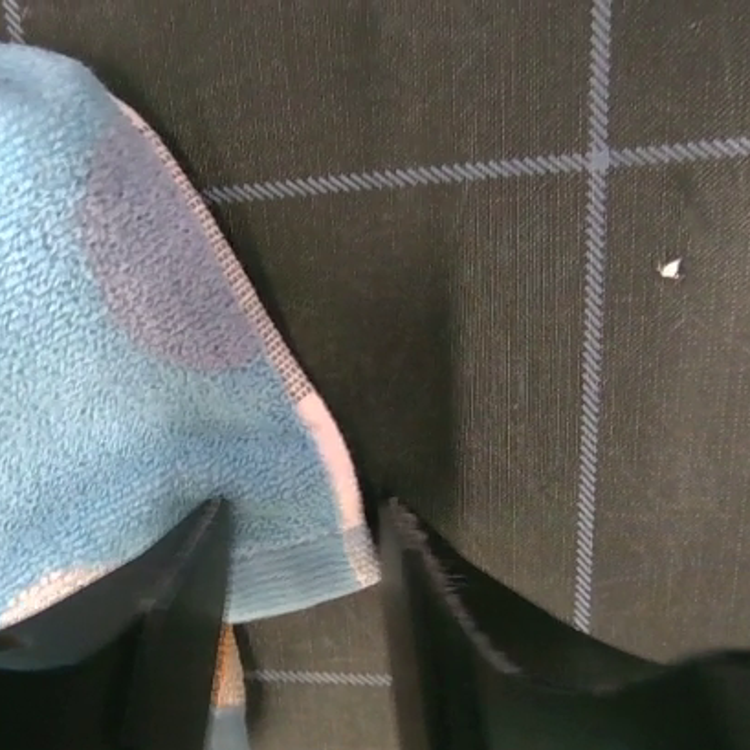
Prompt: Tell me the sideways offset of the pastel towel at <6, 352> relative to the end effector. A rough figure will do. Tell me briefly.
Response: Approximately 5 cm left.

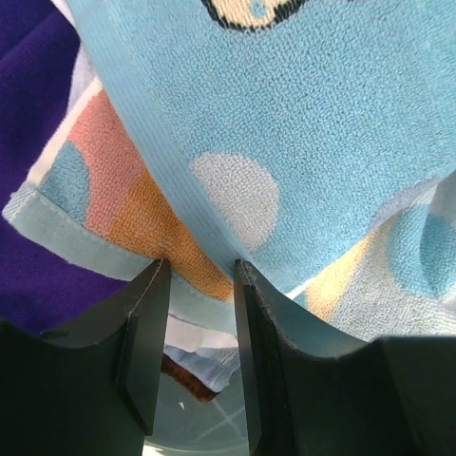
Prompt: Tell me the sideways offset of the pastel towel at <316, 138> relative to the end effector. A rough figure will do. Tell me briefly.
Response: Approximately 4 cm right.

